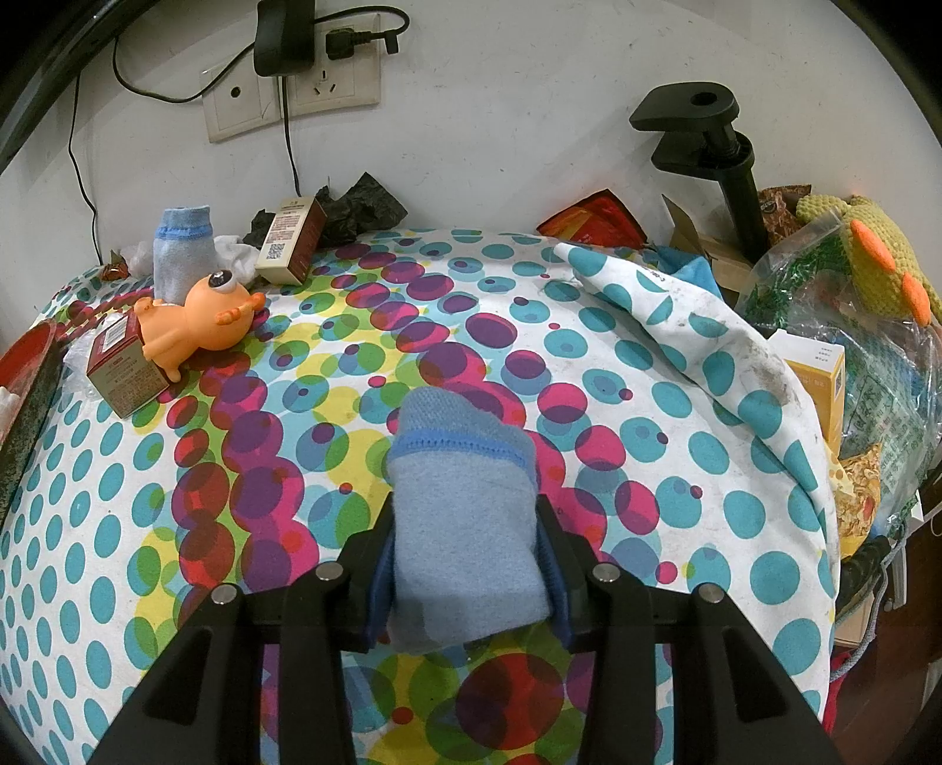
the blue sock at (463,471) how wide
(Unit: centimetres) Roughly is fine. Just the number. 4
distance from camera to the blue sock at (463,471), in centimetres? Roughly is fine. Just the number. 9
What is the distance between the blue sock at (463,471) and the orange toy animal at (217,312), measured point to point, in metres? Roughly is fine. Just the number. 0.16
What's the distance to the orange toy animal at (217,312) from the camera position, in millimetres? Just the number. 157
